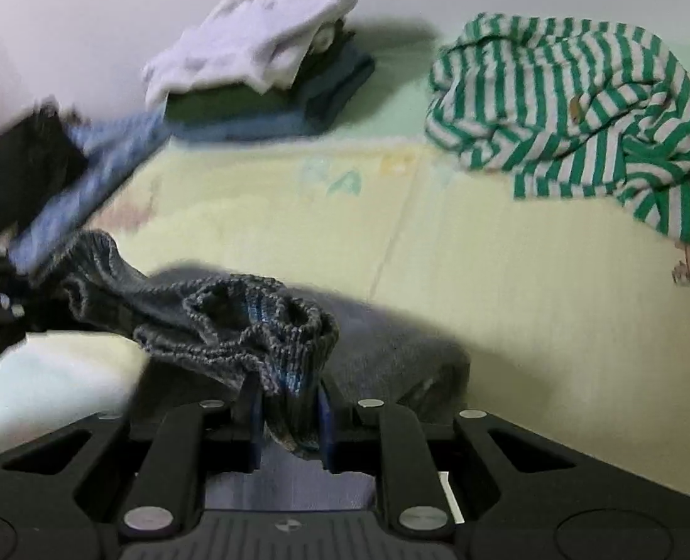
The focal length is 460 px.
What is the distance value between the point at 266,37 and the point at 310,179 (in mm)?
147

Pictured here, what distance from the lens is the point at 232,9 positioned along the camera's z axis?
1.577ft

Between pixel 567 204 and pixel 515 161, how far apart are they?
0.183ft

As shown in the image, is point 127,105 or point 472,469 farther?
point 127,105

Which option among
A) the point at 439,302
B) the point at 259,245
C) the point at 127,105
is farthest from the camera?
the point at 127,105

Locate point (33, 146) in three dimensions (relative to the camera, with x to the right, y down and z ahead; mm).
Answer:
(-512, -222, 626)

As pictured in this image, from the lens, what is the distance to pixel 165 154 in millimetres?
601

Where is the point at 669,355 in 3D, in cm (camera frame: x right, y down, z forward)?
(18.4, 4.3, 21.3)

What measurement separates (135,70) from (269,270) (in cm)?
70.3

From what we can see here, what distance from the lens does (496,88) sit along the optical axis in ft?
1.295

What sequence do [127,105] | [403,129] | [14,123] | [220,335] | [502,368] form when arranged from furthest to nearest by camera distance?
[127,105] > [14,123] > [403,129] > [502,368] > [220,335]

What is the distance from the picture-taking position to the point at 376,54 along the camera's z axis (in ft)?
1.938

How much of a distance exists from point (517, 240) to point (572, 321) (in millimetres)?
77

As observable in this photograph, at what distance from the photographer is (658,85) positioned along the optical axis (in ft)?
0.907

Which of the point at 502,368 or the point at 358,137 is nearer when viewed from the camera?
the point at 502,368

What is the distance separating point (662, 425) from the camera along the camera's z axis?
19.1 cm

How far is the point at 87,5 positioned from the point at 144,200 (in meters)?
0.539

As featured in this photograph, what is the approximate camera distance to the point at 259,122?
1.596 ft

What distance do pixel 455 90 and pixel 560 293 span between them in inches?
8.89

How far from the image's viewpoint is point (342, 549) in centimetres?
5.3

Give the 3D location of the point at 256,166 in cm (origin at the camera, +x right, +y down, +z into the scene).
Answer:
(-9.4, -12.4, 49.0)

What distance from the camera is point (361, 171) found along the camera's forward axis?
0.421 meters

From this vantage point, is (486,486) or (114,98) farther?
(114,98)
